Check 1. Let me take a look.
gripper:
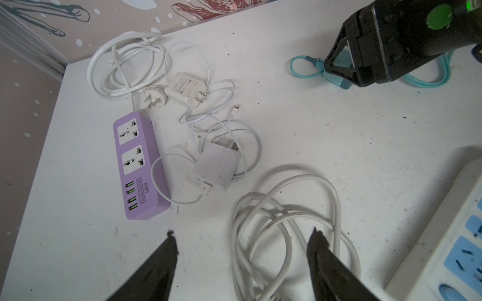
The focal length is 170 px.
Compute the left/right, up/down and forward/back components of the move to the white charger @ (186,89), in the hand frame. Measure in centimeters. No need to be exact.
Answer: Left 9 centimetres, up 4 centimetres, forward 23 centimetres.
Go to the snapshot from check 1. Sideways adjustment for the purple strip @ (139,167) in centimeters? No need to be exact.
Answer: Left 14 centimetres.
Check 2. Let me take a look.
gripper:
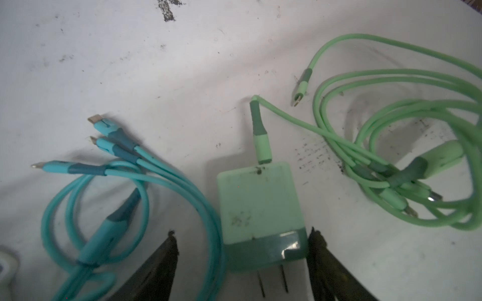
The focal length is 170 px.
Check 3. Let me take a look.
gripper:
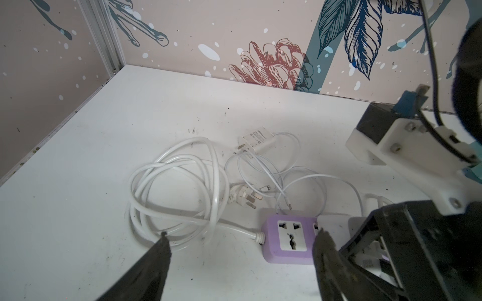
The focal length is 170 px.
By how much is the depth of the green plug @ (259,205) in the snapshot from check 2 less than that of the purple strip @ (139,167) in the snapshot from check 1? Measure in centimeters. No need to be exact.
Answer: 16 centimetres.
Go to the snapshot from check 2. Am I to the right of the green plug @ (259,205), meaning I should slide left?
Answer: No.
